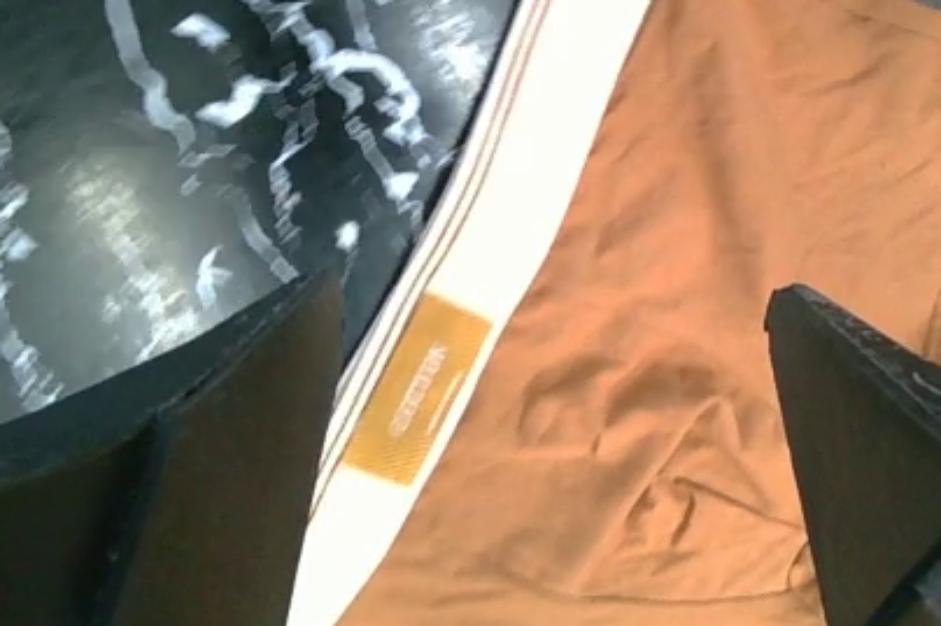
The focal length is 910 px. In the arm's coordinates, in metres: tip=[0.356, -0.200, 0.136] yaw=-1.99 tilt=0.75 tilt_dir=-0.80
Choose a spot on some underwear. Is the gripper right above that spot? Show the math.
Underwear: pixel (720, 124)
Going straight down, the gripper lands at: (425, 173)
Offset right in the image ≈ 0.091 m
Offset up in the image ≈ 0.013 m
Image right, in the arm's axes = (cos(yaw), sin(yaw)) = (cos(-1.99), sin(-1.99)) = (-0.407, -0.913)
Image up, in the arm's axes = (-sin(yaw), cos(yaw)) = (0.913, -0.407)
Move = offset right × image right + offset up × image up = 0.091 × (-0.407, -0.913) + 0.013 × (0.913, -0.407) = (-0.025, -0.088) m
New position = tip + move = (0.356, -0.200) + (-0.025, -0.088) = (0.331, -0.288) m
Distance to move = √((-0.025)² + (-0.088)²) = 0.091 m
Lined up (within 0.02 m)? 0.091 ≥ 0.02, so no
